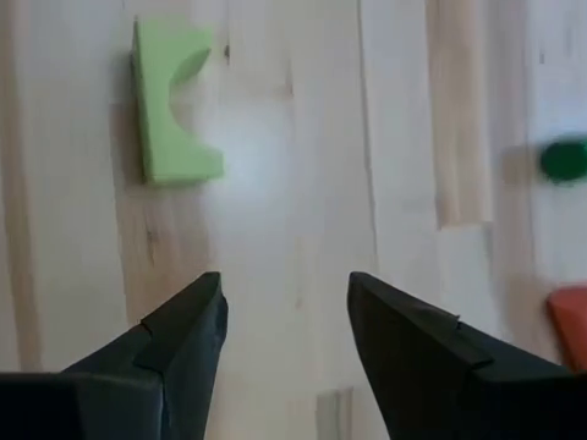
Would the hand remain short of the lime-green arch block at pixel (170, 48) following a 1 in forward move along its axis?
yes

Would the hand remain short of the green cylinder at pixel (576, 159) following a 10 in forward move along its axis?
no

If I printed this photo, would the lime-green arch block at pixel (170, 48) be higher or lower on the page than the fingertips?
higher

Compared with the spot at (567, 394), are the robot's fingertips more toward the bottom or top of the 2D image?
top

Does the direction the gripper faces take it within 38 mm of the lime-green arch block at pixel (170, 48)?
no

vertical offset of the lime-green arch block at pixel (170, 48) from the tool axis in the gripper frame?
2.5 in up

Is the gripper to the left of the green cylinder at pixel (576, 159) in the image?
yes

